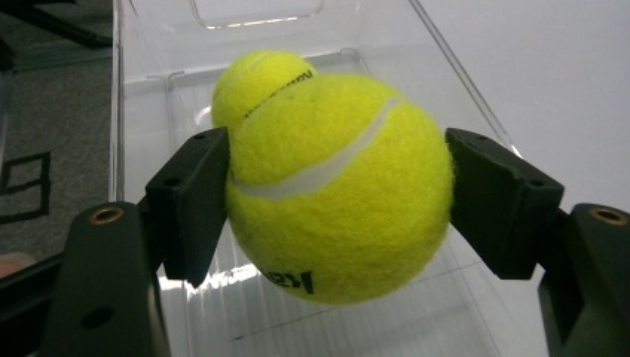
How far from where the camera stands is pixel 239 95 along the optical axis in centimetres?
15.3

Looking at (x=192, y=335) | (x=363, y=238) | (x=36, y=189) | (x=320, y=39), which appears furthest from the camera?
(x=36, y=189)

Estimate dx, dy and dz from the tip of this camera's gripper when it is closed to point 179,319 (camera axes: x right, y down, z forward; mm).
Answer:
(-72, 75, 52)

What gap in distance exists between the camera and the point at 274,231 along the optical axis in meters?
0.069

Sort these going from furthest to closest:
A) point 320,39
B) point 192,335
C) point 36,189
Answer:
point 36,189
point 320,39
point 192,335

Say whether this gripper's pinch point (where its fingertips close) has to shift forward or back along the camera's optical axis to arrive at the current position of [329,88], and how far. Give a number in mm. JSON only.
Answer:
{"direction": "back", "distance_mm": 34}

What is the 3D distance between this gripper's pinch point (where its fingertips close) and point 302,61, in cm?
8.4

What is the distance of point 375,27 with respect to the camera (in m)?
0.278

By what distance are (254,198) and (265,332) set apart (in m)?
0.115

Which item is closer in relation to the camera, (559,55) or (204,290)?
(204,290)

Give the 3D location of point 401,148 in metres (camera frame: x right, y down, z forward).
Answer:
(0.018, -0.006, 0.068)

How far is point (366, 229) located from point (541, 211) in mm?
44

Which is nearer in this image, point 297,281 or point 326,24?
point 297,281

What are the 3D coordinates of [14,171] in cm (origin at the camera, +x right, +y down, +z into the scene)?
(-85.8, -1.9, 91.4)

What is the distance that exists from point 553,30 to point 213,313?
36.8 cm

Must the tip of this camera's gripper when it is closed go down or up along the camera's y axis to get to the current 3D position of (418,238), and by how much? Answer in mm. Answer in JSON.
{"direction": "down", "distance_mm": 18}

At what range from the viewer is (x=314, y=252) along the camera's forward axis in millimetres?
67

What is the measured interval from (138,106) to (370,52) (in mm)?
179

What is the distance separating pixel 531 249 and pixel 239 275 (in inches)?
5.36

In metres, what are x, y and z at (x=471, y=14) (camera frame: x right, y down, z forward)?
(0.147, -0.154, 0.299)

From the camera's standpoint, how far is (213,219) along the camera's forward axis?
0.289ft

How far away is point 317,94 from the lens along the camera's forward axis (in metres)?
0.072

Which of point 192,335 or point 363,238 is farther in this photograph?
point 192,335

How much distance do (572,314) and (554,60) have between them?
29.4cm

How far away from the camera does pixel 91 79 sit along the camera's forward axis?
1.088 m

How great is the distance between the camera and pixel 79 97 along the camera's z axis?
1050mm

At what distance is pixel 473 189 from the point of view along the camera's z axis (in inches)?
3.58
